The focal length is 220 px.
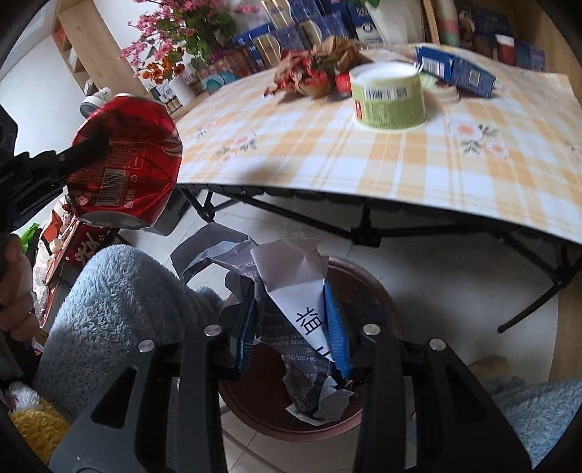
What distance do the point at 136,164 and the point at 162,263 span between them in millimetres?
1037

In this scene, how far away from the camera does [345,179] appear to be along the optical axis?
0.166 metres

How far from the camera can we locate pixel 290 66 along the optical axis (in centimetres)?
28.1

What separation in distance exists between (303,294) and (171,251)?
3.652 feet

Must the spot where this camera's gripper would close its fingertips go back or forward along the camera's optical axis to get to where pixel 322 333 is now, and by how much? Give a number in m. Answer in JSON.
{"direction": "back", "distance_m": 0.033}

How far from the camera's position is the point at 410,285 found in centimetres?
55.1

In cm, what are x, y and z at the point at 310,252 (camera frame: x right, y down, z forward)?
(1.0, 1.0, 11.7)

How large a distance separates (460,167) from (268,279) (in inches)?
6.37

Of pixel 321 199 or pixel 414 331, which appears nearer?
pixel 321 199

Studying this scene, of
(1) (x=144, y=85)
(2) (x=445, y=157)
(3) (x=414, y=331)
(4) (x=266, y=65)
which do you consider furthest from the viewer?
(1) (x=144, y=85)

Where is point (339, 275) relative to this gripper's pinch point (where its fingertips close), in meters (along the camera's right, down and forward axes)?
(0.068, 0.025, 0.188)

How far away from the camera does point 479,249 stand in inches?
20.10

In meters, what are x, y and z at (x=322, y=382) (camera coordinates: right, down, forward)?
(0.017, 0.081, 0.102)

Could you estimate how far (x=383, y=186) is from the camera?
149mm

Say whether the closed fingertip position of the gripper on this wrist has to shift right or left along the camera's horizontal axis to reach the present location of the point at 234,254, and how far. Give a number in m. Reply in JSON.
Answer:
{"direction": "left", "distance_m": 0.035}

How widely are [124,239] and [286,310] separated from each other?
1716mm

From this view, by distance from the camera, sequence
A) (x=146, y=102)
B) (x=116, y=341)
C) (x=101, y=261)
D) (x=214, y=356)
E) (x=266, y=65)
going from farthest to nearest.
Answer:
(x=266, y=65)
(x=101, y=261)
(x=116, y=341)
(x=146, y=102)
(x=214, y=356)

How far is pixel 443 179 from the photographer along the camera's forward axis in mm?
133

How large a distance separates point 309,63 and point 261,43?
2.402 ft

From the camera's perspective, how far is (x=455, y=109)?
17.4 cm

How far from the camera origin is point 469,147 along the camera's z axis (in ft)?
0.455

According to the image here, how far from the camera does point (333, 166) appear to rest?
180mm

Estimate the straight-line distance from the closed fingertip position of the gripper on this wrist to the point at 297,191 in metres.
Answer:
0.088

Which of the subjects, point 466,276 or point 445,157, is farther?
point 466,276

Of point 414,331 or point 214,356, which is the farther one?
point 414,331

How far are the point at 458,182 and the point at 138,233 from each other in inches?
65.66

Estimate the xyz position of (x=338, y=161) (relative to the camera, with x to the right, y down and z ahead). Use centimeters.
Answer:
(4.0, -6.1, 18.1)
